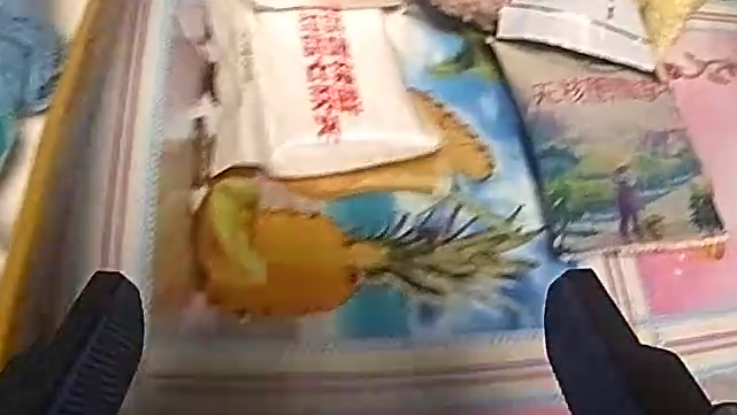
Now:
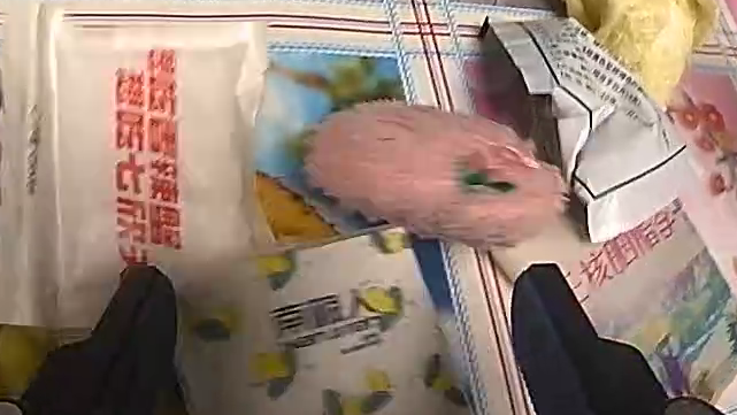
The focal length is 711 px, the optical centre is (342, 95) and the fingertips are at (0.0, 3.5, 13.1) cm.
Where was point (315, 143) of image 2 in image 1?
[452, 70]
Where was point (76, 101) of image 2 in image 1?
[274, 30]
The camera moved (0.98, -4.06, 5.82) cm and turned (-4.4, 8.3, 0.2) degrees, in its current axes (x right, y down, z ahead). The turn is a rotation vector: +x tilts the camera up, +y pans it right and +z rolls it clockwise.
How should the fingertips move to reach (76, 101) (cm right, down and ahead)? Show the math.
In image 1: (274, 30)
Lens distortion: small
Corrected for the turn = (274, 30) rotated by (4.4, -8.3, -0.2) degrees = (166, -28)
Disparity in y = -28 − 101 = -129 px
Pixels from centre = -28 − 95 = -123 px
Depth = (focal length × move down − pixels from centre × move ahead) / disparity = (711 × (-4.06) − (-123) × 5.82) / (-129) = (-2886.66 − (-715.86)) / (-129) = -2170.8 / (-129) = 16.8 cm
Right of the camera ≈ -6.6 cm
Down from the camera ≈ 0.2 cm
From the fingertips = (right, down, depth) − fingertips = (-6.6, 0.2, 16.8) − (0.0, 3.5, 13.1) = (-6.6, -3.3, 3.7) cm
Between the fingers? no
